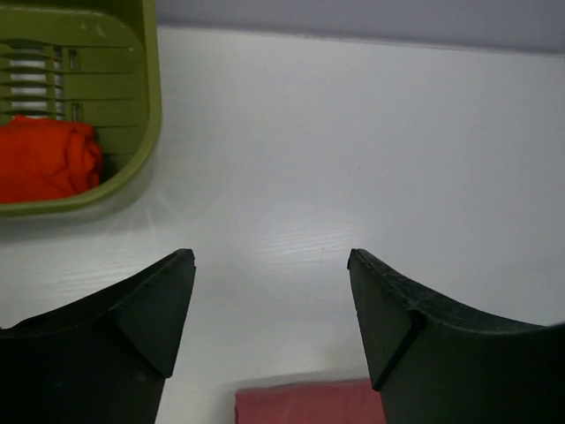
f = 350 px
The orange-red shirt located at (44, 159) closer than point (379, 205)? Write 1 for yes and 0 for no.
Answer: 1
whats closer to the camera point (260, 47) or point (192, 389)
Answer: Point (192, 389)
How far is it from point (103, 374) over to point (379, 205)?
Answer: About 440 millimeters
how far away is point (60, 108) from the camera in this shot
Answer: About 377 millimeters
Report the depth value at point (103, 374).
Answer: About 76 millimeters
How far is it from point (474, 241) over to the orange-red shirt located at (44, 159)?
Answer: About 550 millimeters
